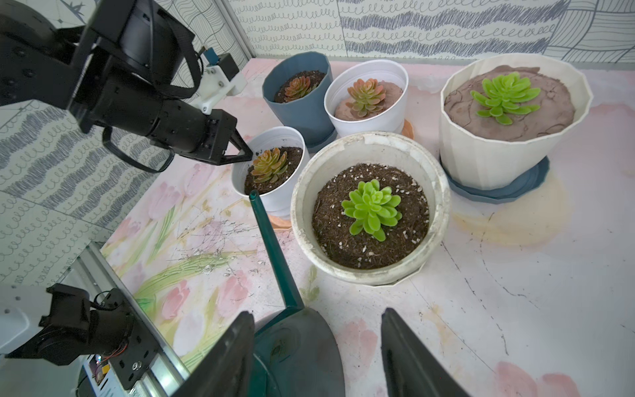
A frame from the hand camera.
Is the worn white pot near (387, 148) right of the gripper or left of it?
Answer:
right
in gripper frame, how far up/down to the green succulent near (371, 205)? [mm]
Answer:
29 mm down
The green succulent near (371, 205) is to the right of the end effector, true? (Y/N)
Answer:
Y
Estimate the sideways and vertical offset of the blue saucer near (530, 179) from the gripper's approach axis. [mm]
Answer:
298 mm to the right, 33 mm down
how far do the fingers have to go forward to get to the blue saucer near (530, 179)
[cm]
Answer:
22.4 cm
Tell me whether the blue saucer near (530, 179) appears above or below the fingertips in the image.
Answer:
above
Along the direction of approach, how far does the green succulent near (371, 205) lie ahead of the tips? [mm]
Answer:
146 mm
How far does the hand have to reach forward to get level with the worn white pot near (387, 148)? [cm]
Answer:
20.5 cm
